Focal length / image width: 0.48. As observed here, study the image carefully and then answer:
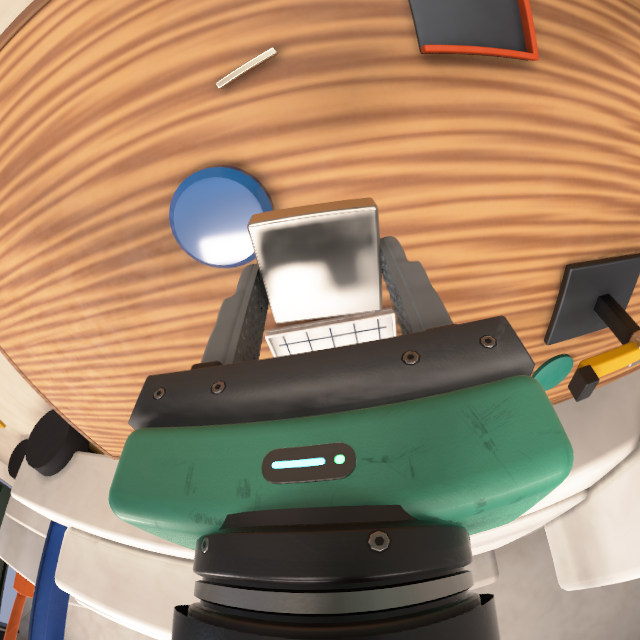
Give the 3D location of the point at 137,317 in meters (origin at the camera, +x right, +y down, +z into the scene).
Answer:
(-0.249, -0.003, 0.369)

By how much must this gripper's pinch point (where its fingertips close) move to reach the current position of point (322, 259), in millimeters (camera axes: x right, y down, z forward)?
(0, 0, -19)

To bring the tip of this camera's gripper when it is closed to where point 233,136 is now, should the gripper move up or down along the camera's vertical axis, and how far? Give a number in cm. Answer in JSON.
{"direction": "up", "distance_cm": 13.9}

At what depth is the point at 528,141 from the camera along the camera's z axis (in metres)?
0.231

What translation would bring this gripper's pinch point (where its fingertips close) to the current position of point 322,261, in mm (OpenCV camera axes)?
(0, 1, -18)

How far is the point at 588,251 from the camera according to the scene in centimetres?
31.0

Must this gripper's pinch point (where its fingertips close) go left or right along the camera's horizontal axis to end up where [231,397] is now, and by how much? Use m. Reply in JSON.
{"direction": "left", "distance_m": 0.023}

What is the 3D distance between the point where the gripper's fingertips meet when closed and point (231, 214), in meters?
0.155

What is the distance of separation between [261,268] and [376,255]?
0.056 metres

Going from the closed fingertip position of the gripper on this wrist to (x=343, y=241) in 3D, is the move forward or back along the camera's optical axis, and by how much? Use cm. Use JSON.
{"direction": "back", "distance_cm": 2.4}

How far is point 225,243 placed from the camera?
0.952ft

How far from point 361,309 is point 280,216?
65 millimetres

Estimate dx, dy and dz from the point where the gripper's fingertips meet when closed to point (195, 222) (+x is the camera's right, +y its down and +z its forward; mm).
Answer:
(-123, -66, 112)

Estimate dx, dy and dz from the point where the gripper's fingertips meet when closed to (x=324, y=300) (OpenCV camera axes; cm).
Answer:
(0.2, 1.9, -0.3)

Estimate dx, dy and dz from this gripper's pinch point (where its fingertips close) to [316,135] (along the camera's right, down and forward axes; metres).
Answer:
(-0.004, -0.137, 0.080)

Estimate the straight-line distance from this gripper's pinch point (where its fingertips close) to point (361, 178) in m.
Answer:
0.155

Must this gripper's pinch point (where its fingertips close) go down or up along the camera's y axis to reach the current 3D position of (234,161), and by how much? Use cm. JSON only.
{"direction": "up", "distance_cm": 12.0}

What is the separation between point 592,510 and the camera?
3.131 ft

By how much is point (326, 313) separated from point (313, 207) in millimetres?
57

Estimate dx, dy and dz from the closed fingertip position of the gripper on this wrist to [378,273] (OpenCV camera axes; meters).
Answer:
(0.028, 0.006, -0.013)
